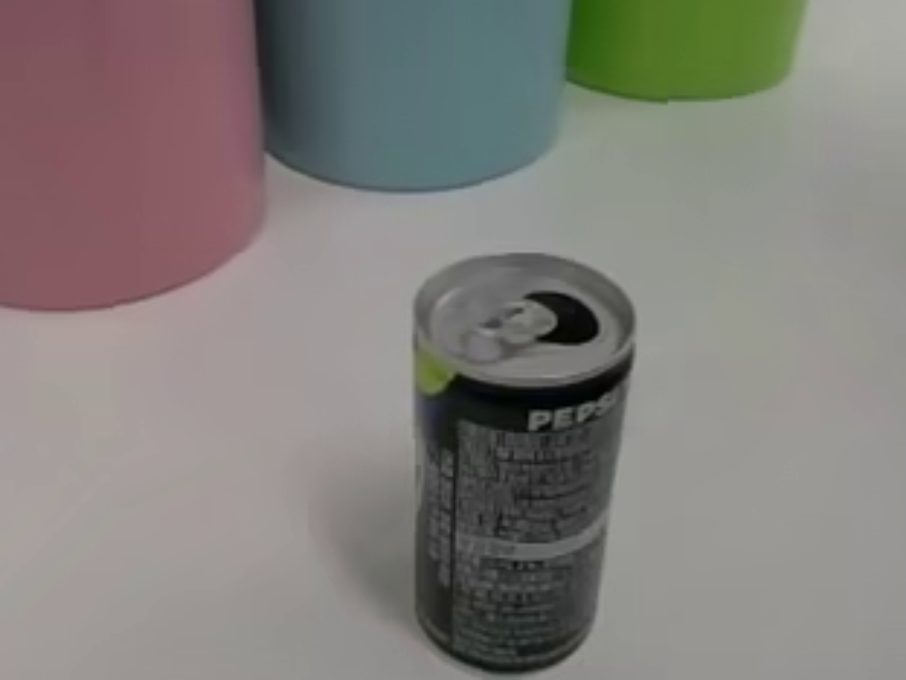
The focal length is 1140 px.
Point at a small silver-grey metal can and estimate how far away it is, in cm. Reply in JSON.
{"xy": [524, 466], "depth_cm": 26.4}
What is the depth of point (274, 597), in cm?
33.3
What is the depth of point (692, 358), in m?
0.42
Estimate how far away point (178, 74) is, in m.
0.41
